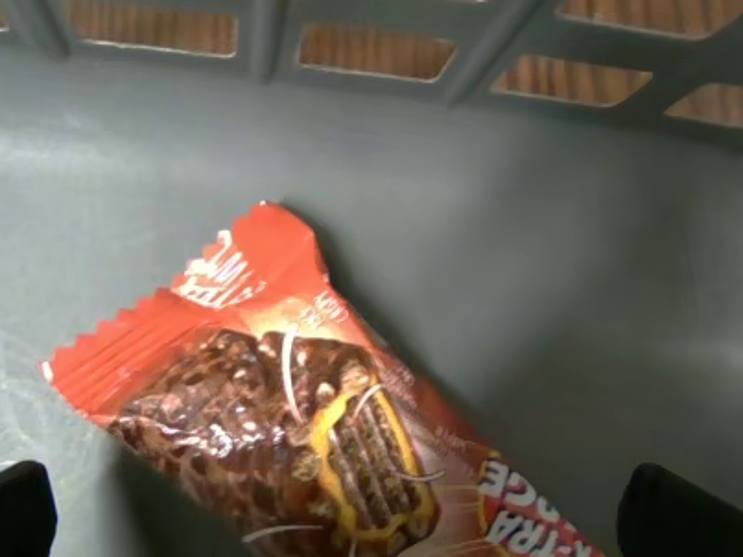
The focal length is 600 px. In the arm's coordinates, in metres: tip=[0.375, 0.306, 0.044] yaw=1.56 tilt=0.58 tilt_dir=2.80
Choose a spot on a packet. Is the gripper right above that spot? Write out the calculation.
Packet: at (236, 377)
Where the gripper would land: (323, 492)
Offset right in the picture ≈ -0.014 m
Offset up in the picture ≈ 0.019 m
Picture right, in the arm's axes = (cos(yaw), sin(yaw)) = (cos(1.56), sin(1.56)) = (0.011, 1.000)
Picture up, in the arm's axes = (-sin(yaw), cos(yaw)) = (-1.000, 0.011)
Move = offset right × picture right + offset up × picture up = -0.014 × (0.011, 1.000) + 0.019 × (-1.000, 0.011) = (-0.019, -0.014) m
New position = tip + move = (0.375, 0.306) + (-0.019, -0.014) = (0.356, 0.292) m
Length of the move = √((-0.019)² + (-0.014)²) = 0.024 m
Lined up (within 0.02 m)? 0.024 ≥ 0.02, so no
